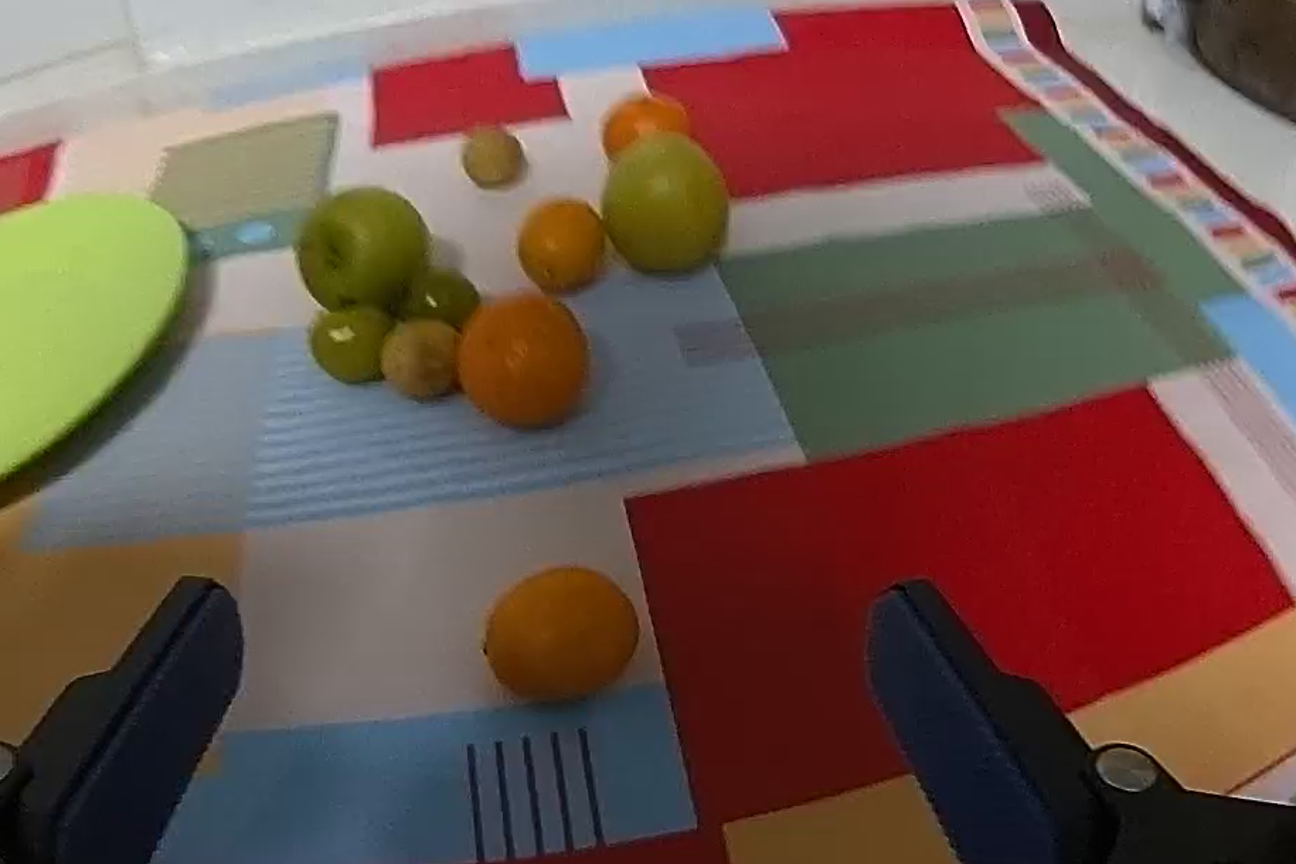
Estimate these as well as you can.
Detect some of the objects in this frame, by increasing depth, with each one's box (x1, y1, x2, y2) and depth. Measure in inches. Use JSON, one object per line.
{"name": "orange fruit", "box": [483, 567, 640, 701], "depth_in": 7.4}
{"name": "orange fruit", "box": [456, 293, 588, 429], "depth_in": 10.0}
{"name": "brown round fruit", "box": [381, 320, 459, 401], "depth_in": 10.9}
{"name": "green apple", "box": [309, 306, 394, 384], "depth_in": 11.3}
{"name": "green apple", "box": [395, 268, 482, 329], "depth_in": 11.8}
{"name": "green apple", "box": [296, 187, 429, 309], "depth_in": 11.8}
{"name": "green apple", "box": [602, 130, 729, 273], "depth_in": 12.2}
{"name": "orange fruit", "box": [517, 198, 605, 293], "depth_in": 12.4}
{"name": "orange fruit", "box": [602, 92, 690, 159], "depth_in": 14.9}
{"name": "brown round fruit", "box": [462, 126, 525, 190], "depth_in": 15.3}

